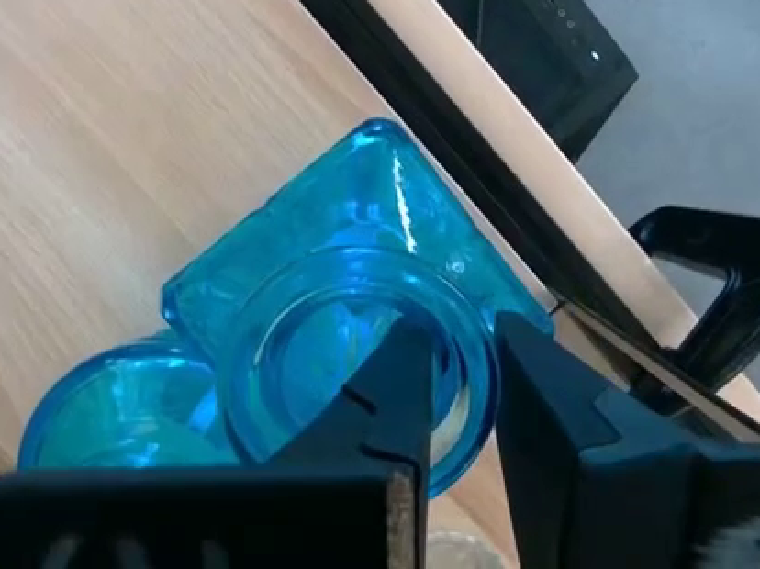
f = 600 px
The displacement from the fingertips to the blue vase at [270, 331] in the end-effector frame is 33 millimeters to the left, 5 millimeters up and 6 millimeters back.
